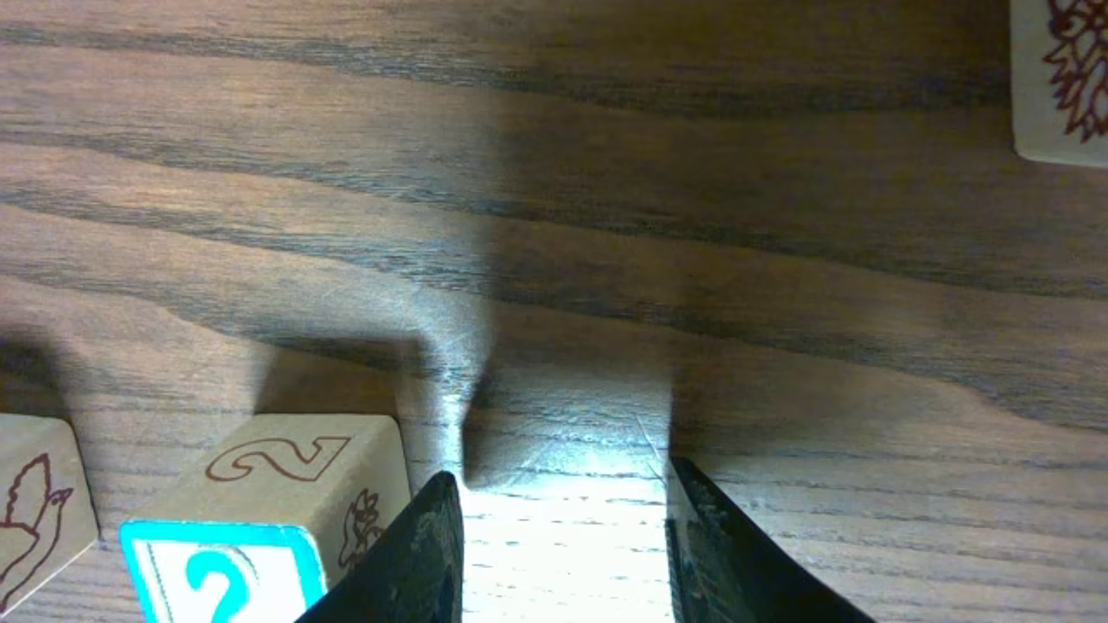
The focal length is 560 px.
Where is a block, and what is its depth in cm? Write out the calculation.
Pixel: (47, 520)
Edges: (49, 417), (49, 578)
Span in pixels = 578 - 417 = 161 px
Physical span ≈ 3.1 cm
Depth = focal length * physical span / span in pixels = 560 * 3.1 / 161 = 10.8 cm
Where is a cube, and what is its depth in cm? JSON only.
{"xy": [1060, 26], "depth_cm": 6.4}
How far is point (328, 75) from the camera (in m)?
0.084
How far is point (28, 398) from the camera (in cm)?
10.9
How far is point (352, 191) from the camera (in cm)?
8.9
